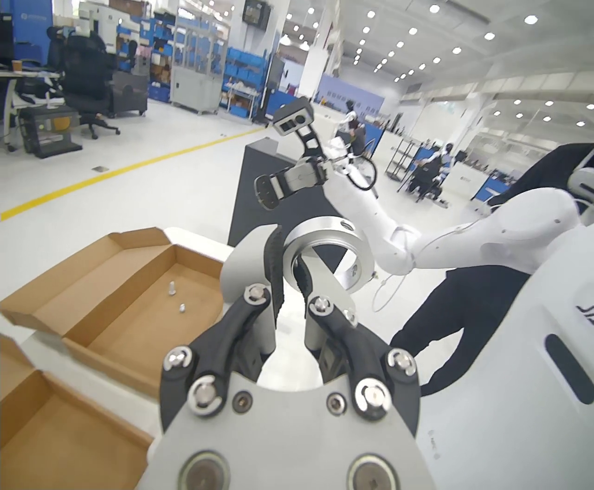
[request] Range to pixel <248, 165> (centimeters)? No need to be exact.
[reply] around 120 centimeters
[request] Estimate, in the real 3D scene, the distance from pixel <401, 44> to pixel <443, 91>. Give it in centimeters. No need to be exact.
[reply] around 175 centimeters
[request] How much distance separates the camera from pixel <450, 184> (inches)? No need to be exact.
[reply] around 227 inches
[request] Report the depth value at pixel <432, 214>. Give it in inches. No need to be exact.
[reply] around 180 inches
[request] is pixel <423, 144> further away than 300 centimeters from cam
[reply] yes
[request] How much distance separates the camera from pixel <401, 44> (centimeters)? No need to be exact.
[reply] around 572 centimeters
